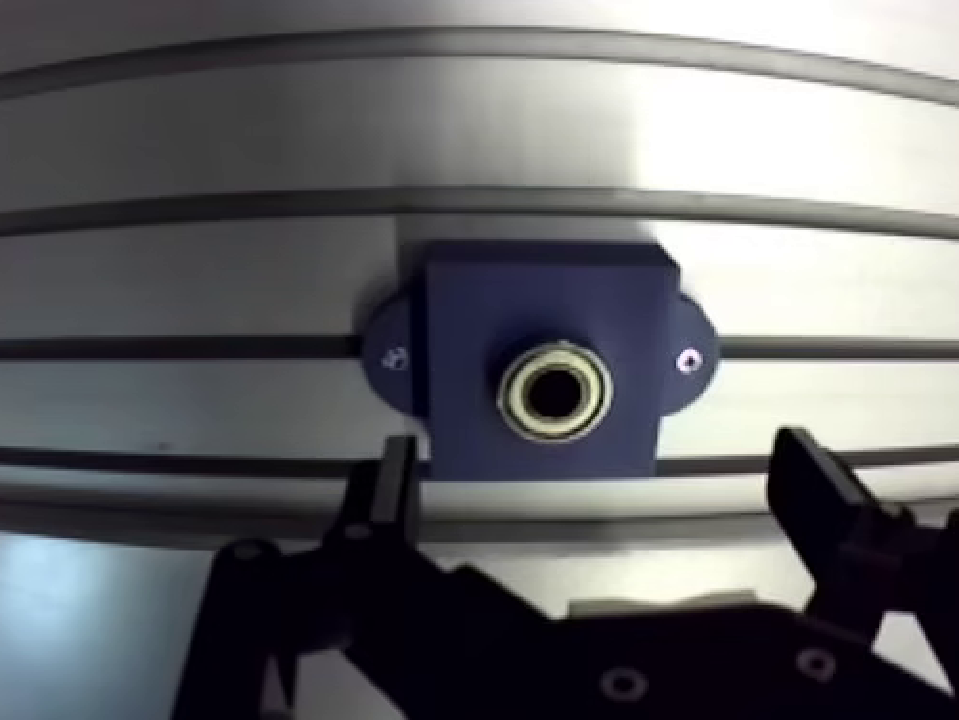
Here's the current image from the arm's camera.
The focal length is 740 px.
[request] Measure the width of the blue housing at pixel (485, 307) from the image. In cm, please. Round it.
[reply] 8 cm
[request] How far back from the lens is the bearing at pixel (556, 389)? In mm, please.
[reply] 222 mm
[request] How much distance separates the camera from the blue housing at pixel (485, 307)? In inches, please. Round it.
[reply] 8 in
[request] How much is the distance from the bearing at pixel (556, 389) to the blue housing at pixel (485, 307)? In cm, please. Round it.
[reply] 3 cm
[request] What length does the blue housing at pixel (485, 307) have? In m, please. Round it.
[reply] 0.12 m
